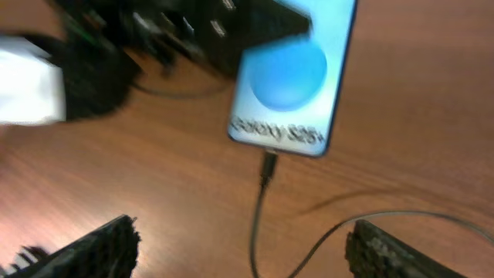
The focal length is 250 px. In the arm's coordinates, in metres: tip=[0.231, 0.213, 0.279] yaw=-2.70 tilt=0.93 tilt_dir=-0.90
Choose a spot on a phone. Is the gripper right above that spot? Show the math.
Phone: at (290, 74)
Spot straight below the gripper: (307, 255)
Offset right in the image ≈ 0.018 m (measured parallel to the ground, though from here the point appears left of the landing spot)
Offset up in the image ≈ 0.109 m
Image right, in the arm's axes = (cos(yaw), sin(yaw)) = (cos(-2.70), sin(-2.70)) = (-0.904, -0.427)
Image up, in the arm's axes = (-sin(yaw), cos(yaw)) = (0.427, -0.904)
Move = offset right · image right + offset up · image up = 0.018 · (-0.904, -0.427) + 0.109 · (0.427, -0.904) = (0.030, -0.106) m
Target = tip + move = (0.231, 0.213) + (0.030, -0.106) = (0.261, 0.107) m
Length of the move = √(0.030² + (-0.106)²) = 0.110 m
Lined up (within 0.02 m)? 0.110 ≥ 0.02, so no
